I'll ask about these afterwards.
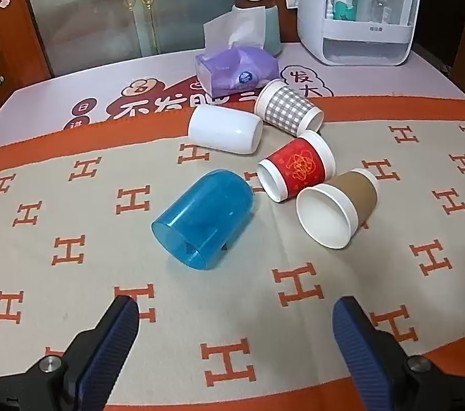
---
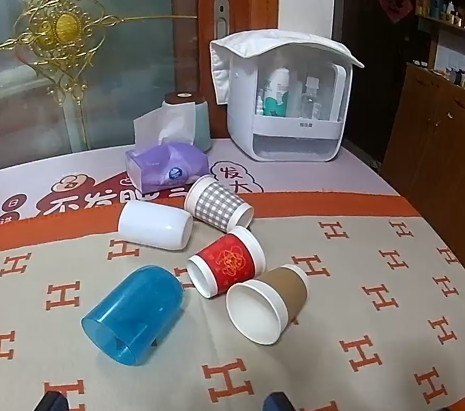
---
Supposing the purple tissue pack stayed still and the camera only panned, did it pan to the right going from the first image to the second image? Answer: yes
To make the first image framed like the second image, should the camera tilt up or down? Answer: up
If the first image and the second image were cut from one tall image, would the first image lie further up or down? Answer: down
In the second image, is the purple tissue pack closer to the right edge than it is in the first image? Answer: no
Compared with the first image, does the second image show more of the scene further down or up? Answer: up
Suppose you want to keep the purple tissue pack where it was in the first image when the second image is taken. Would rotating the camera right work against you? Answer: yes
